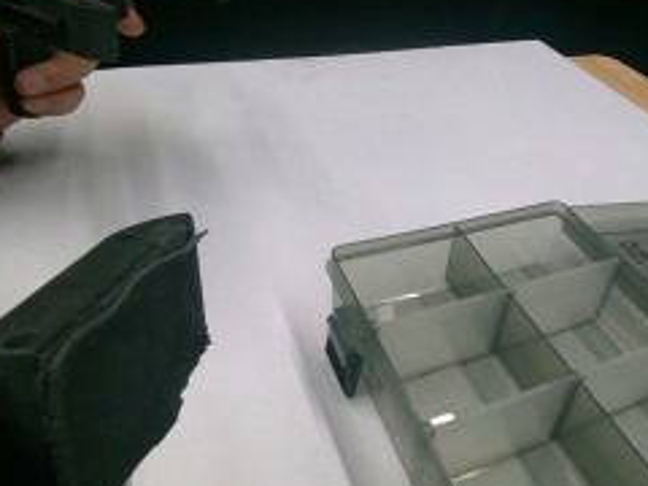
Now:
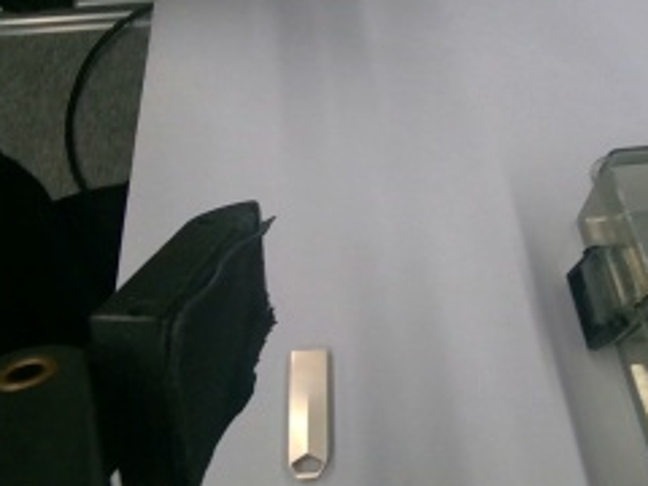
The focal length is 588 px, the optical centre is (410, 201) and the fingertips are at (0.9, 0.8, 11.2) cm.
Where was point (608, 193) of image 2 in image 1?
[340, 281]
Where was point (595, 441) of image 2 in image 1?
[359, 463]
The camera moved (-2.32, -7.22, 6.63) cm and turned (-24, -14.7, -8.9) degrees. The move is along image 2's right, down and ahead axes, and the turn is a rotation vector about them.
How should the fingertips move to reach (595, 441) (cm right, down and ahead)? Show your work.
In image 1: (359, 463)
Lens distortion: small
With the camera's turn undone = (359, 463) rotated by (24, 14.7, 8.9) degrees = (492, 203)
Parallax in y = 203 − 441 = -238 px
Pixels from centre = 203 − 201 = 2 px
Depth = (focal length × move down − pixels from centre × move ahead) / parallax = (588 × (-7.22) − 2 × 6.63) / (-238) = (-4245.36 − 13.26) / (-238) = -4258.62 / (-238) = 17.9 cm
Right of the camera = (x − centre x) × depth / focal length = (595 − 410) × 17.9 / 588 = 5.6 cm
Down from the camera = (y − centre y) × depth / focal length = (441 − 201) × 17.9 / 588 = 7.3 cm
From the fingertips = (right, down, depth) − fingertips = (5.6, 7.3, 17.9) − (0.9, 0.8, 11.2) = (4.7, 6.5, 6.7) cm
Between the fingers? no
